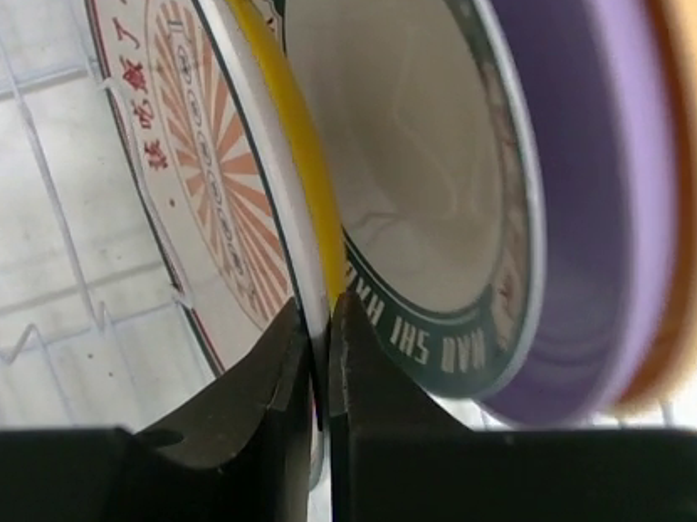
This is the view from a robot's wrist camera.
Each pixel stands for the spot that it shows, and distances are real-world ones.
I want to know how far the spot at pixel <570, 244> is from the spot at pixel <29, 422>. 28.4 centimetres
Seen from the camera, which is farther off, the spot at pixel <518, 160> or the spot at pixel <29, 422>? the spot at pixel <29, 422>
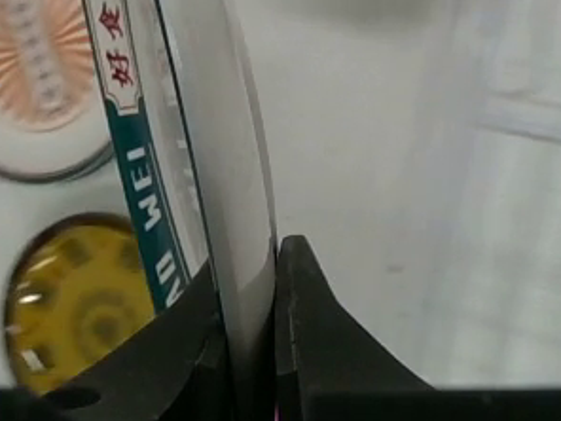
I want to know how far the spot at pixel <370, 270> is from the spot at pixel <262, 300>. 33.3 centimetres
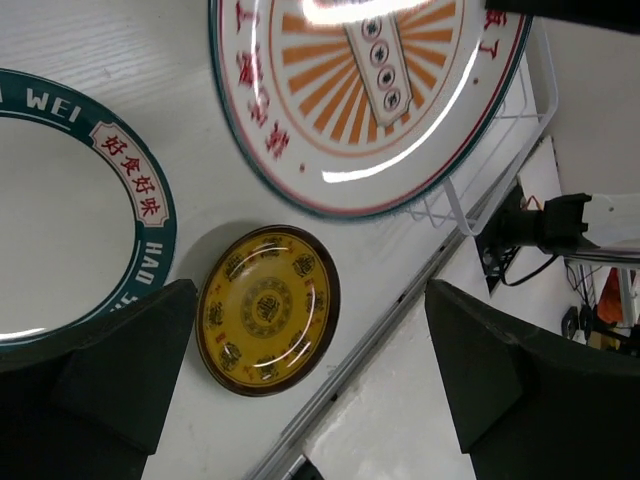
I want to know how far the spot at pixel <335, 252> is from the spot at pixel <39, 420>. 35.7 centimetres
